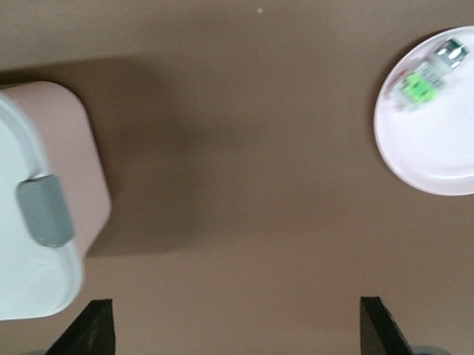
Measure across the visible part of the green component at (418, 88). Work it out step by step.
Actual size ≈ 3.5 cm
Endpoints: (406, 76), (430, 100)
Apparent size = sqrt((430 - 406)^2 + (100 - 76)^2) = 34 px
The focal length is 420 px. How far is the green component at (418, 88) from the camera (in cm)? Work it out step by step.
Distance = focal length * actual size / apparent size = 420 * 3.5 / 34 = 43.2 cm
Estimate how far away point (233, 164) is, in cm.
50.1
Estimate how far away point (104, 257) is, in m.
0.567
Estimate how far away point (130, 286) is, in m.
0.580
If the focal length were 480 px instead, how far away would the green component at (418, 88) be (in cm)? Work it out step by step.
Distance = focal length * actual size / apparent size = 480 * 3.5 / 34 = 49.4 cm
